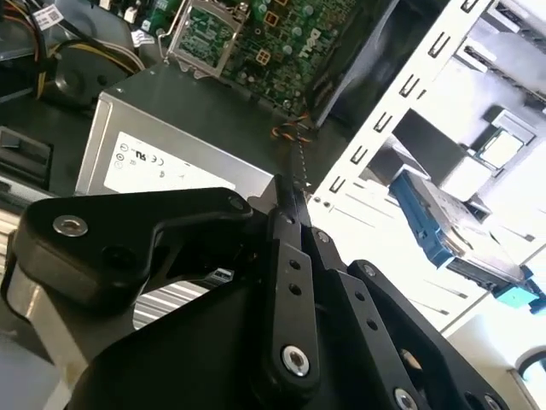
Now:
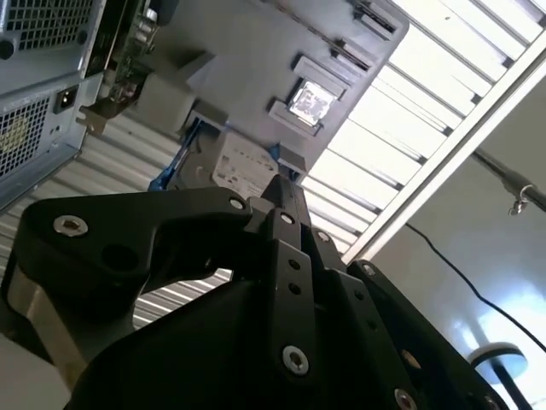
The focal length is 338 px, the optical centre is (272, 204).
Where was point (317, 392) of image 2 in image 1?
on the gripper
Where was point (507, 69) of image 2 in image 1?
out of view
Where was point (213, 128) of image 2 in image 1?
[413, 177]
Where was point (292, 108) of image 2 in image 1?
[482, 155]
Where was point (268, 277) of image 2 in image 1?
on the gripper
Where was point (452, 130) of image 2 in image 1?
out of view
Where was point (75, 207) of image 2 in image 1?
on the gripper
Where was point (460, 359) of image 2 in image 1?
on the gripper
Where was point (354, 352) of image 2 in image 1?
on the gripper
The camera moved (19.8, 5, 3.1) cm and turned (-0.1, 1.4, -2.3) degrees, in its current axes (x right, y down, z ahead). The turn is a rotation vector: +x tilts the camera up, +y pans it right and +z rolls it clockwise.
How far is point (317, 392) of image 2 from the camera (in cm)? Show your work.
Same point in image 1: it moves with the camera, so can't triangulate
Estimated depth ~ 6.0 cm
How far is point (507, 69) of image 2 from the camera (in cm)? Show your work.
Same point in image 1: out of view, so can't triangulate
Estimated depth ~ 32.9 cm
